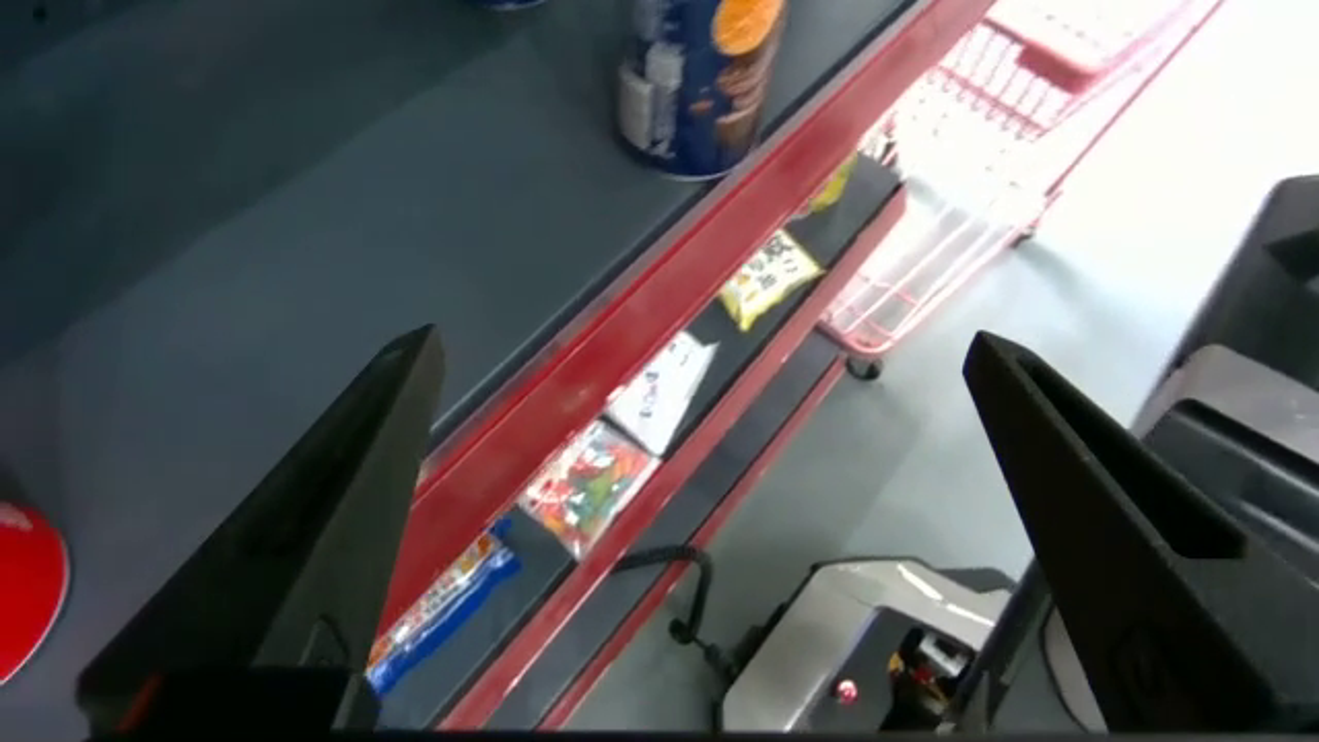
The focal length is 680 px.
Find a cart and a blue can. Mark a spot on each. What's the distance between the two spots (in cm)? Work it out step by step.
Cart: at (1019, 69), depth ≈ 73.3 cm
Blue can: at (693, 73), depth ≈ 26.9 cm
Offset across the image ≈ 44.0 cm
Depth offset = 73.3 − 26.9 = 46.4 cm
Total distance = √(offset across the image² + depth offset²) = √(44.0² + 46.4²) = 63.9 cm
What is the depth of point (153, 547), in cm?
22.4
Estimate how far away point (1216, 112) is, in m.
1.725
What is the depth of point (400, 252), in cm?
28.3
